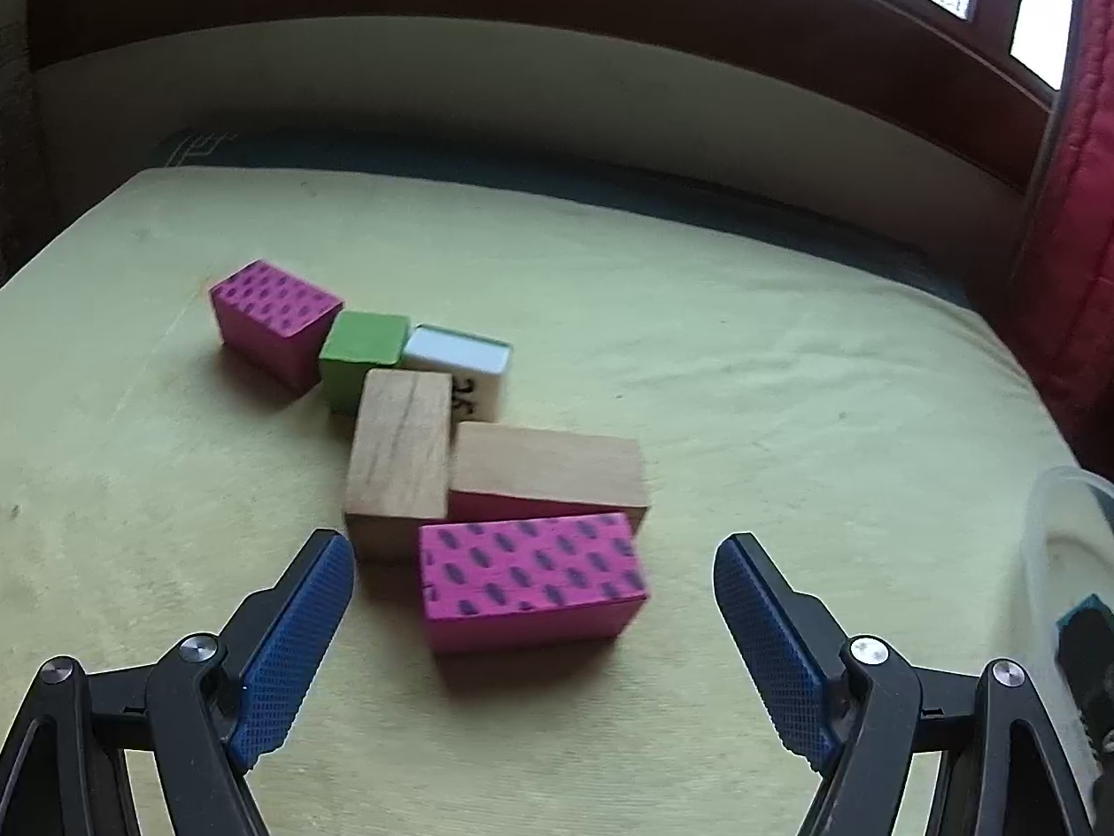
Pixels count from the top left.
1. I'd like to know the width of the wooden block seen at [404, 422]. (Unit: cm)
Around 2.9 centimetres across.
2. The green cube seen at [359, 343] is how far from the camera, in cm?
Roughly 19.2 centimetres from the viewpoint.
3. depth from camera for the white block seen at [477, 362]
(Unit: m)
It's roughly 0.194 metres from the lens.
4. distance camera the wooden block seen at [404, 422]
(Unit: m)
The camera is 0.167 metres from the wooden block seen at [404, 422].
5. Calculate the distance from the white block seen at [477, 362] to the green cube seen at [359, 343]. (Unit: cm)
It's about 4.4 centimetres.
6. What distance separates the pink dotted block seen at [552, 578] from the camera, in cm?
That's 13.6 centimetres.
